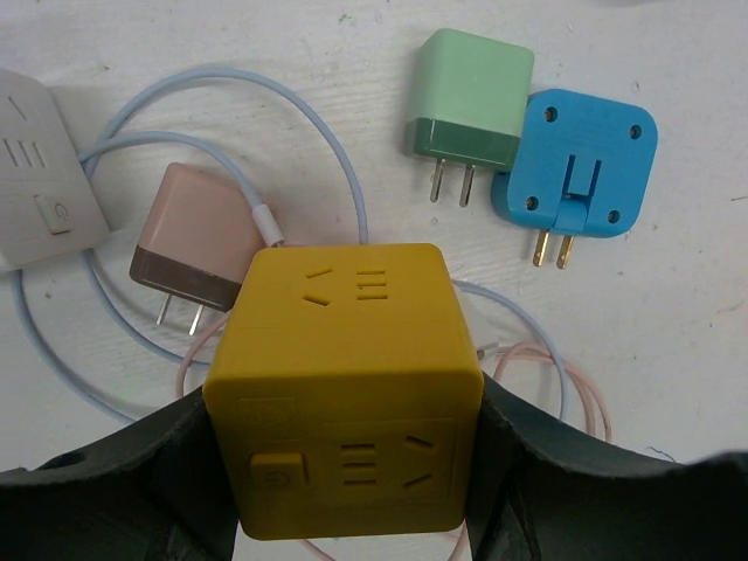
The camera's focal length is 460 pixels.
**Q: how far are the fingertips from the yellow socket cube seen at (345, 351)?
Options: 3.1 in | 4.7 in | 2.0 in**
2.0 in

